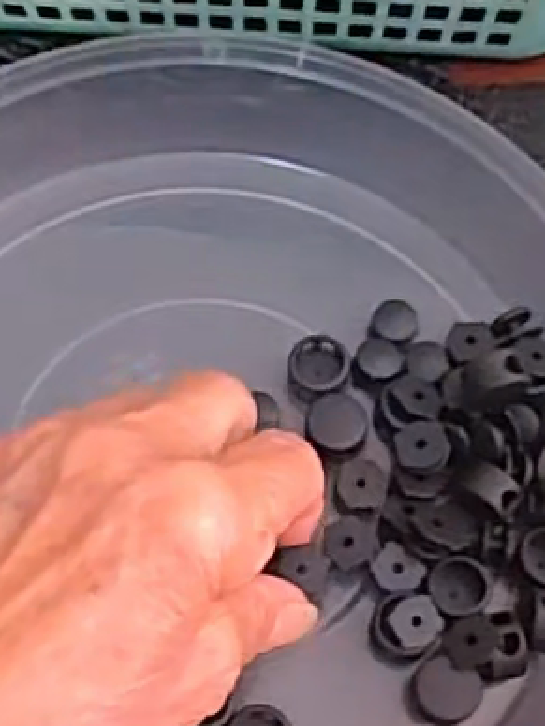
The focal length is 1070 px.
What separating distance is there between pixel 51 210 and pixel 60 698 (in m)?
0.175

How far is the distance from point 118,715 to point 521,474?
0.134m

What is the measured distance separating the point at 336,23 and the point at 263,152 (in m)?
0.045

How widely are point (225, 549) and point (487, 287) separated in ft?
0.486

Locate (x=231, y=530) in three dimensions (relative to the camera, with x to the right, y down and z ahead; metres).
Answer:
(-0.008, 0.033, 0.205)

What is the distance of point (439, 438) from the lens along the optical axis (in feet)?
0.922

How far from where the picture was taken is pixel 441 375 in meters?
0.300

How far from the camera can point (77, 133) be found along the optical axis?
0.334 m

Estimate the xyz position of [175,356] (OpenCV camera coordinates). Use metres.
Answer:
(-0.029, -0.001, 0.314)

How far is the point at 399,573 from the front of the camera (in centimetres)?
27.5

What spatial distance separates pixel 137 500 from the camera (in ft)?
0.664

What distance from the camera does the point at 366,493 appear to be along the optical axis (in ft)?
0.932

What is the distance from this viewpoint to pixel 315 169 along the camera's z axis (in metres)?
0.335

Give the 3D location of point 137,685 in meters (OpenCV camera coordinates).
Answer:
(-0.026, 0.062, 0.199)

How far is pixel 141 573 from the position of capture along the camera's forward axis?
0.198m

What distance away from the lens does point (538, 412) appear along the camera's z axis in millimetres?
290
